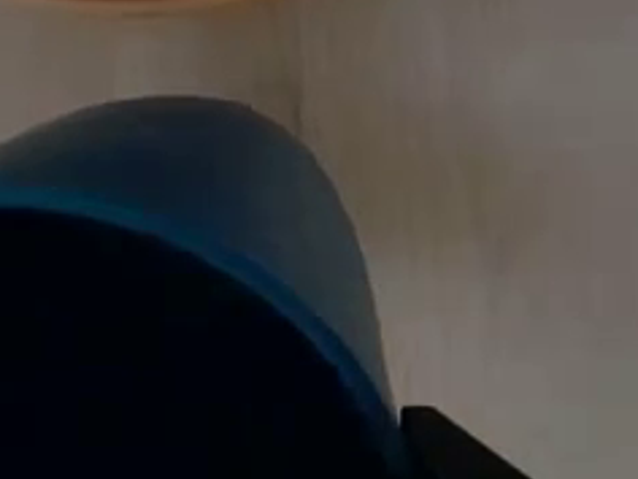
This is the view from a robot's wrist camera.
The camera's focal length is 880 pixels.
* **the point at (612, 447) distance from lens (inches):** 8.5
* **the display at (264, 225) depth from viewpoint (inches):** not in this picture
* **small dark blue cup pixel:** (39, 342)
